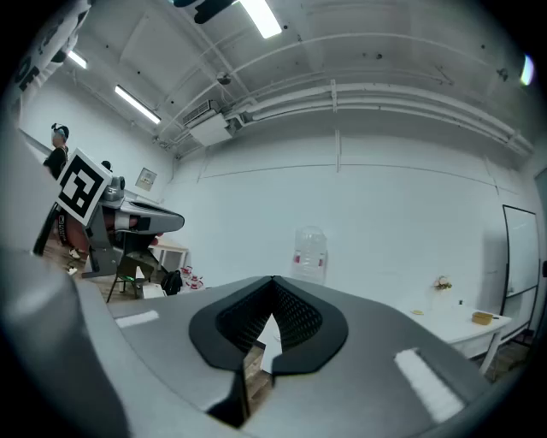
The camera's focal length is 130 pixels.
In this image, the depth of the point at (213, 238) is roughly 1.7 m.
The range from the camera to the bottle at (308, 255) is 0.9 m.
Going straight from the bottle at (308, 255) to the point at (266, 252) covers 0.5 m.
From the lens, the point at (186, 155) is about 3.2 m away.
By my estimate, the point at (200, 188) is 2.3 m from the camera.
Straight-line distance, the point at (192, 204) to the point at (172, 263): 1.2 m.
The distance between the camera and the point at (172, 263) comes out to 2.0 m.
